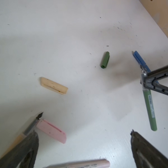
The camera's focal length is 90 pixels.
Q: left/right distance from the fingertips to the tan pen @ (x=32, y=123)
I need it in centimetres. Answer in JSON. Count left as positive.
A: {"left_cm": 9.0}
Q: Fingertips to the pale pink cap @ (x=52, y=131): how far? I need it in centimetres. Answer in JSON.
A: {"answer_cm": 10.0}
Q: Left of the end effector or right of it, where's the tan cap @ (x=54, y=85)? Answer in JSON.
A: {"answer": "left"}
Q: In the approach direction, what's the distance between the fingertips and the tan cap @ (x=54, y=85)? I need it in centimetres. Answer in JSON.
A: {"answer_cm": 11.3}
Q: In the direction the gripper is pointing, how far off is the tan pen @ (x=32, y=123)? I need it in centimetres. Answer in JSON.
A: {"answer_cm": 5.6}
